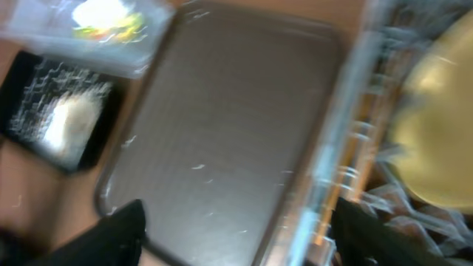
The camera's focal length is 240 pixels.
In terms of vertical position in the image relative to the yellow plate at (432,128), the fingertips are further down.
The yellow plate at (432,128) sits 0.28m from the gripper's fingertips.
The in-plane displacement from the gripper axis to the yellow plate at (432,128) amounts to 0.22m right and 0.04m down.
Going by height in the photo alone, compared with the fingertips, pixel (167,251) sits lower.
